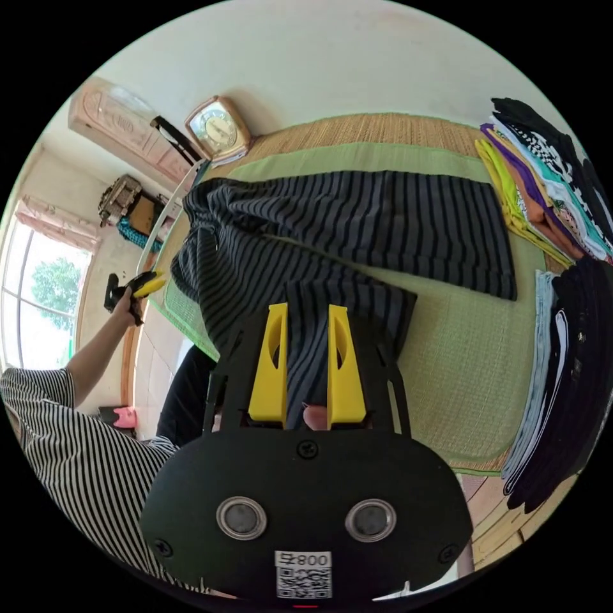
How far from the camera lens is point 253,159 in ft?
1.79

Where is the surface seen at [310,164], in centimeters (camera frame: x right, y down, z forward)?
(0.0, -41.7, 40.7)

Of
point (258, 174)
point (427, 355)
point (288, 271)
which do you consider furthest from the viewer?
point (258, 174)

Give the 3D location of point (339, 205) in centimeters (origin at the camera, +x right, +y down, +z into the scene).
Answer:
(5.9, -21.1, 31.8)

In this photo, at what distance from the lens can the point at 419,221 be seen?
10.20 inches

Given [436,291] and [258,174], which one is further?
[258,174]

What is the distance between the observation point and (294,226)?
327 mm

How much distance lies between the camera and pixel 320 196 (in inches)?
13.63

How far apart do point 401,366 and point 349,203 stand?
0.32m

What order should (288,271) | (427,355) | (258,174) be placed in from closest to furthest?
(427,355) < (288,271) < (258,174)

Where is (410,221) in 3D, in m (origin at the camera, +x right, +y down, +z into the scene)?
(0.177, -0.159, 0.265)

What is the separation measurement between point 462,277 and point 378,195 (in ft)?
0.74

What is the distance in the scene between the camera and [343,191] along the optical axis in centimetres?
33.9

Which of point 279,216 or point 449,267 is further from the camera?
point 279,216

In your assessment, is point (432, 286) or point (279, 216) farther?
point (279, 216)

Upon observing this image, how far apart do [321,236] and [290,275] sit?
9.3cm

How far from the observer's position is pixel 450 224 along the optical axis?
0.24 metres

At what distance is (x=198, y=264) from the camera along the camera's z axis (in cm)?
39.1

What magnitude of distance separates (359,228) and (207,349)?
1.358 ft

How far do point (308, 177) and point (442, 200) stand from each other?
32.6cm

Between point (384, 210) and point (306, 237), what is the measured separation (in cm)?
15.8

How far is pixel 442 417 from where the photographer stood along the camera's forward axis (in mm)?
191

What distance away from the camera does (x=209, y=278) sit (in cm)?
38.5
